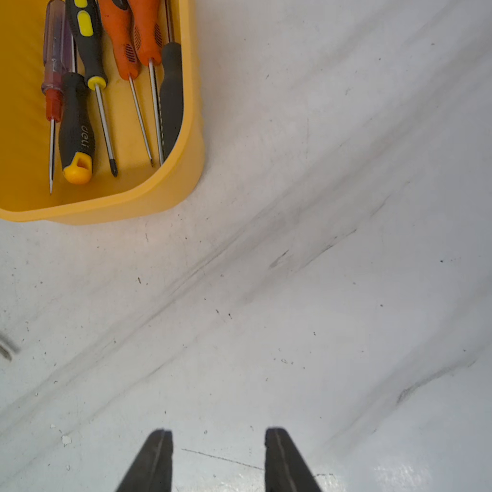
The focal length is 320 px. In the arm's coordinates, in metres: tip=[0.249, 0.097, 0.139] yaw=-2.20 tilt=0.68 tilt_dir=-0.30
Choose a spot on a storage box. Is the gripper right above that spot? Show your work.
Storage box: pixel (4, 124)
Spot straight below the gripper: (267, 378)
Error right in the image ≈ -0.191 m
Error up in the image ≈ 0.171 m
Image right, in the arm's axes = (cos(yaw), sin(yaw)) = (cos(-2.20), sin(-2.20)) = (-0.589, -0.808)
Image up, in the arm's axes = (-sin(yaw), cos(yaw)) = (0.808, -0.589)
Move = error right · image right + error up · image up = -0.191 · (-0.589, -0.808) + 0.171 · (0.808, -0.589) = (0.251, 0.054) m
New position = tip + move = (0.249, 0.097) + (0.251, 0.054) = (0.500, 0.151) m
Distance to move = √(0.251² + 0.054²) = 0.257 m
Lined up (within 0.02 m)? 0.257 ≥ 0.02, so no
